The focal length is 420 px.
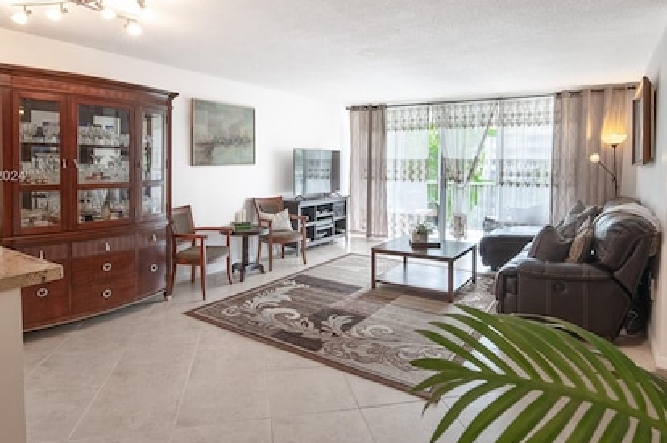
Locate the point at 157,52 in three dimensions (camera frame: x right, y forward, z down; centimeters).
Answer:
(-165, 380, -159)

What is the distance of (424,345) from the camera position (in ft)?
10.2

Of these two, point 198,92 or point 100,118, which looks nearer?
point 100,118

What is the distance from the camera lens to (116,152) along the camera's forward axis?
3.61 metres

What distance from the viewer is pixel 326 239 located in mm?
6341

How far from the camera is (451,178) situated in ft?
21.1

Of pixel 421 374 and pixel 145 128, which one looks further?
pixel 145 128

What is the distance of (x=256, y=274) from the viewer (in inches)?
195

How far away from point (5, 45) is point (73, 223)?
1.49 metres

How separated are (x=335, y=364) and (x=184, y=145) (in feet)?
9.81

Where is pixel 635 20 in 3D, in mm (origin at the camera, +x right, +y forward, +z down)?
(2133, 2820, -1425)

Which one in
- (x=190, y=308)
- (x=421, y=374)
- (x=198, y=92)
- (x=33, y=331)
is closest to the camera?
(x=421, y=374)

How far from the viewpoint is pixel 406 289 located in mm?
4349

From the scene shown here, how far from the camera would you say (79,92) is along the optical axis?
327 centimetres

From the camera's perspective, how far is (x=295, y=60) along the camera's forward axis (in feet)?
13.3

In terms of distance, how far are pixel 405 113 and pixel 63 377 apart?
18.5 feet

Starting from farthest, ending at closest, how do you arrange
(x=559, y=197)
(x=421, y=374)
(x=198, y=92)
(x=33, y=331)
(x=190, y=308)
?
(x=559, y=197)
(x=198, y=92)
(x=190, y=308)
(x=33, y=331)
(x=421, y=374)

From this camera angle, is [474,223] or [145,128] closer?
[145,128]

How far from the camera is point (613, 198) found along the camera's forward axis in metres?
5.11

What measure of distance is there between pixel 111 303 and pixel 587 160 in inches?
224

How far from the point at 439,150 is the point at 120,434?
18.3 feet

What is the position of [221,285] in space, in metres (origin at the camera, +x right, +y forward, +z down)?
(-1.17, 4.53, 0.65)

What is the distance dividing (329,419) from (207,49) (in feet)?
10.2
